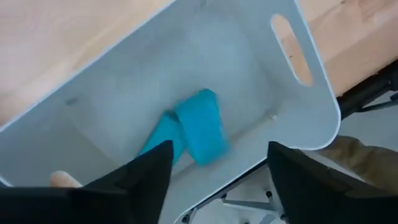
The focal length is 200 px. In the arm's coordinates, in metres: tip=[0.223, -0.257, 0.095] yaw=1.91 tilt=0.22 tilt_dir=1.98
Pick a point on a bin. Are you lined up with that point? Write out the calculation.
Bin: pixel (125, 87)
Going straight down, the gripper lands at: (190, 103)
Gap right in the image ≈ -0.060 m
Gap up in the image ≈ 0.015 m
Image right, in the arm's axes = (cos(yaw), sin(yaw)) = (cos(1.91), sin(1.91)) = (-0.333, 0.943)
Image up, in the arm's axes = (-sin(yaw), cos(yaw)) = (-0.943, -0.333)
Move = gap right * image right + gap up * image up = -0.060 * (-0.333, 0.943) + 0.015 * (-0.943, -0.333) = (0.006, -0.062) m
New position = tip + move = (0.223, -0.257) + (0.006, -0.062) = (0.229, -0.319) m
Distance to move = sqrt(0.006^2 + (-0.062)^2) = 0.062 m
Lined up (within 0.02 m)? 0.062 >= 0.02, so no
